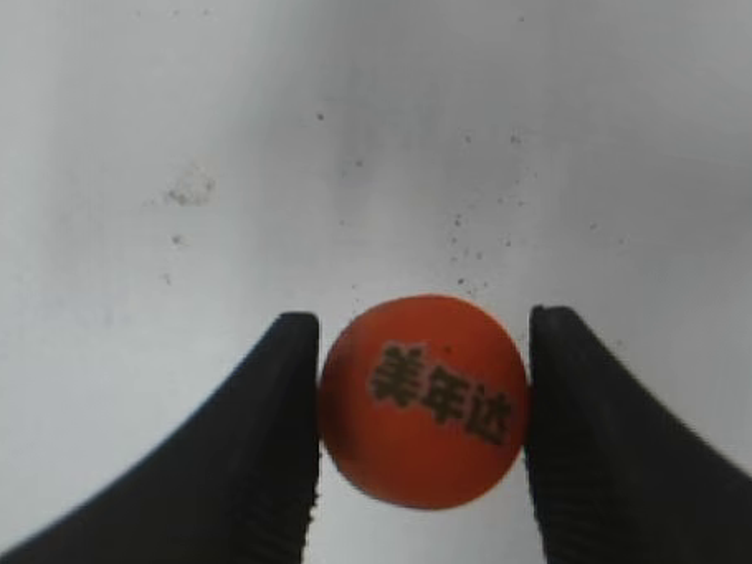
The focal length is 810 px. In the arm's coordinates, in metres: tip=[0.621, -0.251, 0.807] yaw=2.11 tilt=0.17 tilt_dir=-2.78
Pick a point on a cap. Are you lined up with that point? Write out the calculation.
Cap: pixel (423, 401)
Where the gripper would land: (428, 377)
Offset right in the image ≈ -0.001 m
Offset up in the image ≈ 0.004 m
Image right, in the arm's axes = (cos(yaw), sin(yaw)) = (cos(2.11), sin(2.11)) = (-0.513, 0.858)
Image up, in the arm's axes = (-sin(yaw), cos(yaw)) = (-0.858, -0.513)
Move = offset right × image right + offset up × image up = -0.001 × (-0.513, 0.858) + 0.004 × (-0.858, -0.513) = (-0.003, -0.003) m
Goal = tip + move = (0.621, -0.251) + (-0.003, -0.003) = (0.618, -0.254) m
Distance to move = √((-0.003)² + (-0.003)²) = 0.004 m
Lined up (within 0.02 m)? 0.004 < 0.02, so yes
